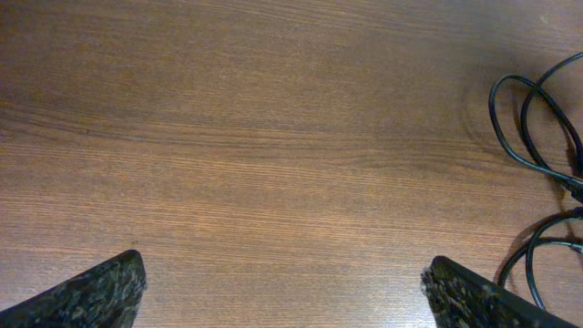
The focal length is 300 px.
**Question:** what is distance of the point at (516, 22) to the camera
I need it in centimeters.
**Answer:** 39.1 cm

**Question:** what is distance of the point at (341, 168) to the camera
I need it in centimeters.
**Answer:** 31.3 cm

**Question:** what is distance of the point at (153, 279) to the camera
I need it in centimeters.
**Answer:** 26.6 cm

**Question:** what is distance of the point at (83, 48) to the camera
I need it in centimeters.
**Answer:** 31.0 cm

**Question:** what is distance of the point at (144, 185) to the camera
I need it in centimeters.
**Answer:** 28.5 cm

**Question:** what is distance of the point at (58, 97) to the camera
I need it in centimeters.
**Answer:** 29.5 cm

